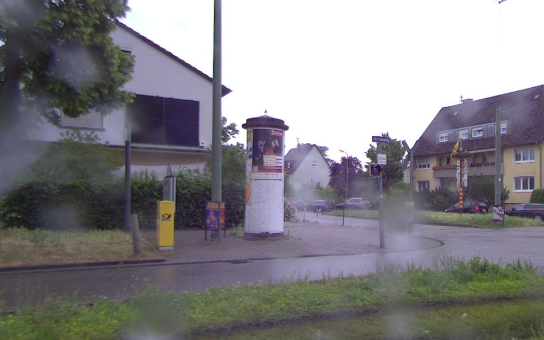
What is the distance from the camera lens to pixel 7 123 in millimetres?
12912

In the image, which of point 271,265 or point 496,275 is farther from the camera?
point 271,265

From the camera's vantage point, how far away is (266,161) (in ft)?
51.4

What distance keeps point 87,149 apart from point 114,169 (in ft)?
6.45

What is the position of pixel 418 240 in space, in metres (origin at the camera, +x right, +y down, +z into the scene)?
(5.40, 2.49, 15.98)

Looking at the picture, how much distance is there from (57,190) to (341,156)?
141ft

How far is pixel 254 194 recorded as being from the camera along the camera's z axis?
1565 centimetres

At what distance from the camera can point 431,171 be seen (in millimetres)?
52294

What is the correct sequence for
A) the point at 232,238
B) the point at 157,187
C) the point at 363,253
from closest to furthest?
the point at 363,253
the point at 232,238
the point at 157,187

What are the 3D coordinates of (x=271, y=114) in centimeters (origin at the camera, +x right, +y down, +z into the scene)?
(0, -186, 1582)

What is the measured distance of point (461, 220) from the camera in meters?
25.1

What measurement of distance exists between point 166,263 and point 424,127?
51.0 metres

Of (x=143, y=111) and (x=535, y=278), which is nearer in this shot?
(x=535, y=278)

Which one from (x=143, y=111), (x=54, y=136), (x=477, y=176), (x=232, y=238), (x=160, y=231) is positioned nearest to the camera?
(x=160, y=231)

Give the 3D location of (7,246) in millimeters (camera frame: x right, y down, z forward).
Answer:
(-6256, 1775, 11565)

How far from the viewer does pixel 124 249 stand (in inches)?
476

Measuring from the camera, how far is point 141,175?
18.6 metres

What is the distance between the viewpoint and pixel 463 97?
184 feet

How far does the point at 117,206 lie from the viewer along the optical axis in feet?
59.2

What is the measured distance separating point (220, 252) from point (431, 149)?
45011mm

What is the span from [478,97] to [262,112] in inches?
1797

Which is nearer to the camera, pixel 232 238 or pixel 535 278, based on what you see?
pixel 535 278

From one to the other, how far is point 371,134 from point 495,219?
13891 mm
